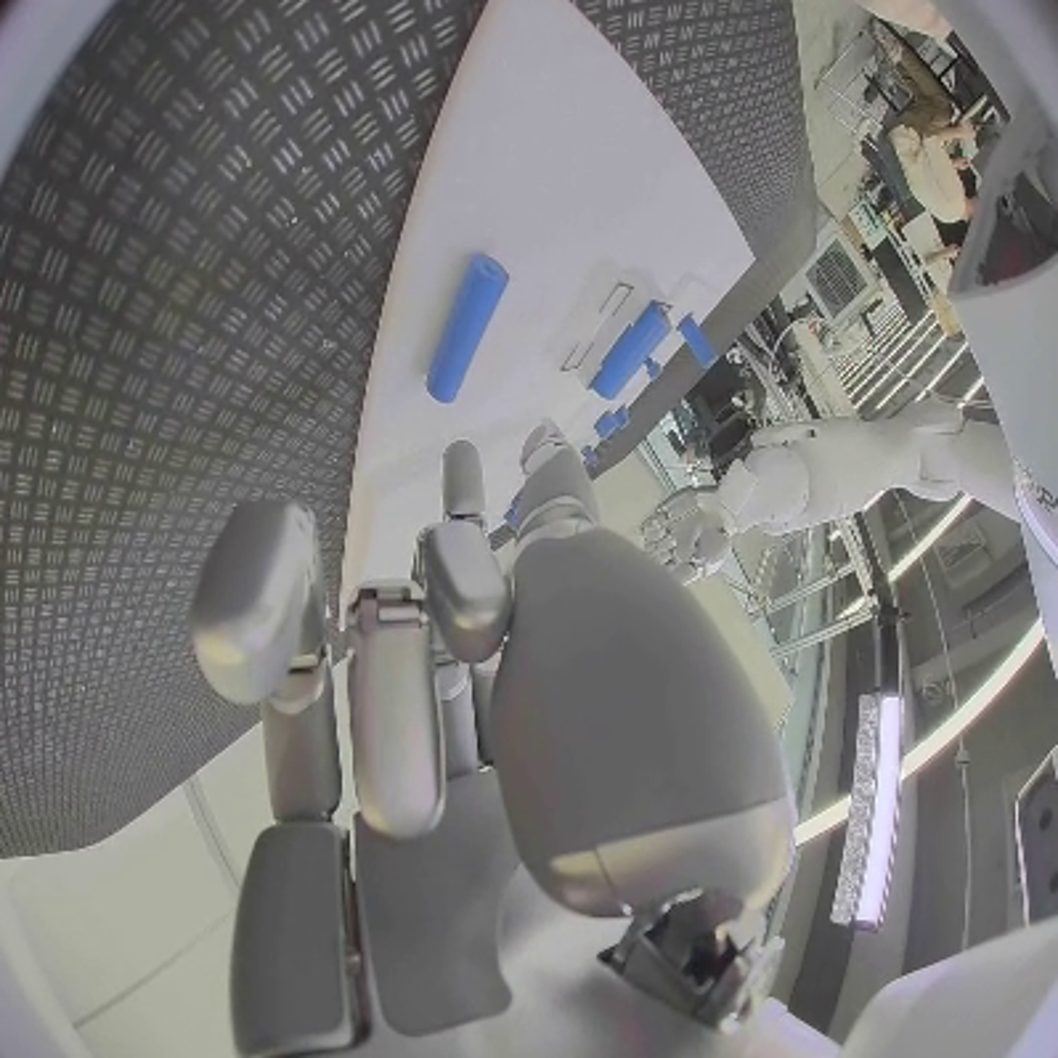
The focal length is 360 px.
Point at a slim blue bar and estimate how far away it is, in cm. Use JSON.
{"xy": [465, 324], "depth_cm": 11.3}
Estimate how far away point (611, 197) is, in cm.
12.2
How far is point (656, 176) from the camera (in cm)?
12.4
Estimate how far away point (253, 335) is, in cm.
7.6
